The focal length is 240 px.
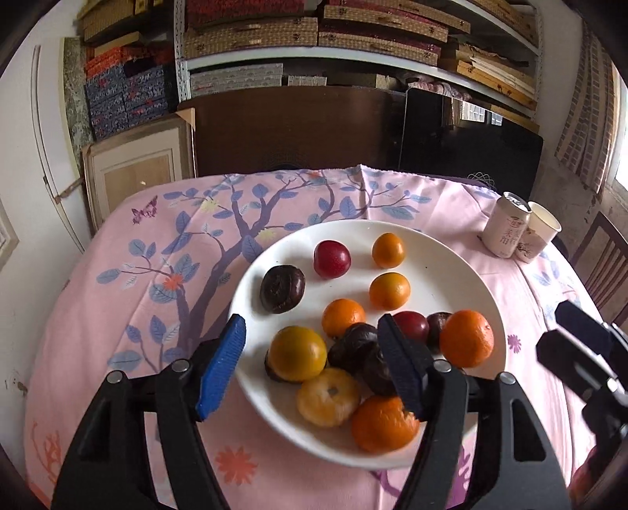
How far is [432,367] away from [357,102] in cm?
101.3

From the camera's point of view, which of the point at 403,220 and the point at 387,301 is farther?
the point at 403,220

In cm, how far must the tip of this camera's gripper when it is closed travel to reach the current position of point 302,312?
9.6

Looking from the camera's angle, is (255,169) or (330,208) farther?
(255,169)

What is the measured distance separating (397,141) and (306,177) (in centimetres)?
72.3

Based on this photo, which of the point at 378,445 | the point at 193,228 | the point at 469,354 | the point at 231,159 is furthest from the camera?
the point at 231,159

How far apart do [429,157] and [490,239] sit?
76.3 centimetres

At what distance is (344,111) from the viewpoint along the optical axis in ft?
2.757

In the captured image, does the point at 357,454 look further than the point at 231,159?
No

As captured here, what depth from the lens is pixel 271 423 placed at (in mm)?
123

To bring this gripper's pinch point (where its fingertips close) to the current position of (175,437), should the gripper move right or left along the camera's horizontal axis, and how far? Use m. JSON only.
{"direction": "left", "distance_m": 0.035}

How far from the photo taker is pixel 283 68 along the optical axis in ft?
2.554

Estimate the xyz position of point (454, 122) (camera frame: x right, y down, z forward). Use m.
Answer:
(0.616, -0.583, 0.781)

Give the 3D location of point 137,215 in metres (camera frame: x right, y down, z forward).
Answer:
(-0.307, -0.075, 0.343)

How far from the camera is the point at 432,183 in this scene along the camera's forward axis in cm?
43.7

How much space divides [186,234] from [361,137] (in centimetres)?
85.8

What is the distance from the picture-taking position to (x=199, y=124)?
2.647 feet

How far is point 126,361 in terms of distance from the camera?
0.548 ft

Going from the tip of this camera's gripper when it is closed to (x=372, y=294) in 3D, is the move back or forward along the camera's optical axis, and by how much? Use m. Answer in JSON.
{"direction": "forward", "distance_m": 0.084}

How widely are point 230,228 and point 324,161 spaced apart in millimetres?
763

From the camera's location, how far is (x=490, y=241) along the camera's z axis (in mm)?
298

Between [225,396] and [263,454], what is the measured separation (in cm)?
5.7

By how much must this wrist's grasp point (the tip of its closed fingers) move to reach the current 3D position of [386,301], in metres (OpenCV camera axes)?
(0.067, 0.004, 0.076)

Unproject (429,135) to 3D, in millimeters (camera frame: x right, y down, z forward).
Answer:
(498, -516, 831)

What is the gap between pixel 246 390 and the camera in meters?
0.137

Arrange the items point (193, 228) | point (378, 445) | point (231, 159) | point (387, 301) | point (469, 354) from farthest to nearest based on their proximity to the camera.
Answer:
point (231, 159), point (193, 228), point (387, 301), point (469, 354), point (378, 445)

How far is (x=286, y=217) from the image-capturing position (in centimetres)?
33.4
